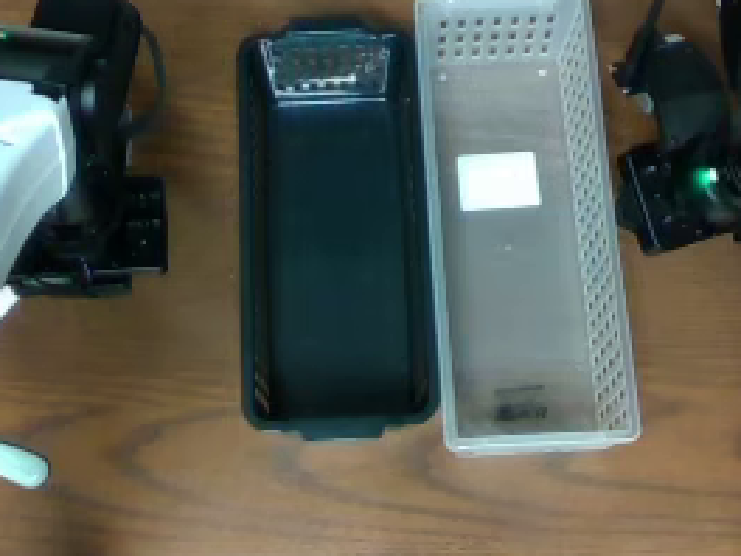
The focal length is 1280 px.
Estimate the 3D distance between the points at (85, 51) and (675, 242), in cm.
36.5
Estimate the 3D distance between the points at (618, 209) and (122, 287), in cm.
33.4
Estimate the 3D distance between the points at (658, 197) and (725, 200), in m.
0.04
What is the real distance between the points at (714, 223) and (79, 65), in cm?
38.5
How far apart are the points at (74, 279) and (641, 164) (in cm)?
34.6
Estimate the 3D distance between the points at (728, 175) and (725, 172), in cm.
0.2
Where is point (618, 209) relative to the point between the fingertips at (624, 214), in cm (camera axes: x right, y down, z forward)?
-0.6, -0.3, -0.9
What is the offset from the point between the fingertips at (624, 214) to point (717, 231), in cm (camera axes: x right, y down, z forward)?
3.6, 1.3, -9.5
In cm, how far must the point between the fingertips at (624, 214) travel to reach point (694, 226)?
10.3
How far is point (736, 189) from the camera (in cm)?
73.3
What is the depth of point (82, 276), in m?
0.77
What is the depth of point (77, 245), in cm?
73.5
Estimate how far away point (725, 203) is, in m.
0.74
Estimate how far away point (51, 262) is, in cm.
76.5
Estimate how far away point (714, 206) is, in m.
0.75
